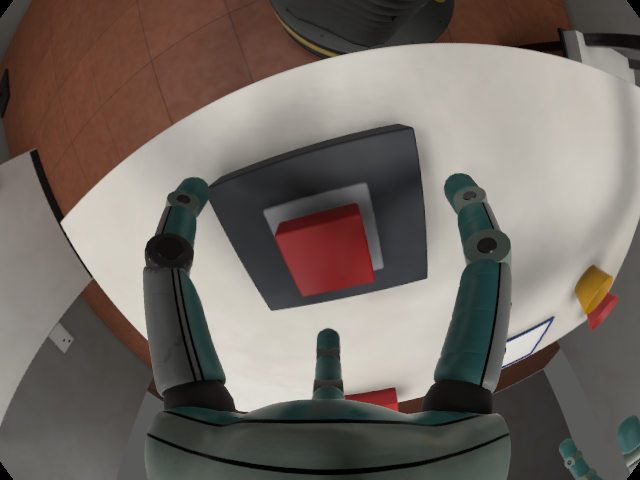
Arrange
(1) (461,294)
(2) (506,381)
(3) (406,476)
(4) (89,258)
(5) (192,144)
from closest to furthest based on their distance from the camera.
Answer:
1. (3) (406,476)
2. (1) (461,294)
3. (5) (192,144)
4. (4) (89,258)
5. (2) (506,381)

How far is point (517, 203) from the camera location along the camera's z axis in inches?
6.81

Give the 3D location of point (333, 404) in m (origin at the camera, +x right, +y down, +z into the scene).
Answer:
(0.002, 0.024, 0.028)

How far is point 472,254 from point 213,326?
304 mm

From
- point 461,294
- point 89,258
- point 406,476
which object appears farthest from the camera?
point 89,258

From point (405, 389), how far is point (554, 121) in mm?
487

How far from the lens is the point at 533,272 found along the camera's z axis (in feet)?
0.72

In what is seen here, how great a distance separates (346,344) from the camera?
0.929ft

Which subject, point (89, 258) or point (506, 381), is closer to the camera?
point (89, 258)

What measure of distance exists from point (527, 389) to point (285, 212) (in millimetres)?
4994

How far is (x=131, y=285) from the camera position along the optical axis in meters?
0.25

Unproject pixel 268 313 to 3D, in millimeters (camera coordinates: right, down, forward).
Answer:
(-58, 83, 253)

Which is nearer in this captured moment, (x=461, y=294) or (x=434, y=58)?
(x=461, y=294)

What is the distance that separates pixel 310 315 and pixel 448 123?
0.23 meters

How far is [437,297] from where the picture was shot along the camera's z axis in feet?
0.78

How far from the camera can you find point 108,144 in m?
0.79

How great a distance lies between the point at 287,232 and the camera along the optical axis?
13.3cm

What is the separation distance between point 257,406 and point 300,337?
1.144ft

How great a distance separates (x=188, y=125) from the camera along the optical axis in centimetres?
14.8

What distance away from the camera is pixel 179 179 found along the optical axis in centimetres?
17.2

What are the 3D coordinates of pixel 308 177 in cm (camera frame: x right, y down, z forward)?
(-0.7, -3.9, 14.2)

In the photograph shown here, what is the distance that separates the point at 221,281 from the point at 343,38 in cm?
62.5

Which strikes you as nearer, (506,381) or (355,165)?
(355,165)
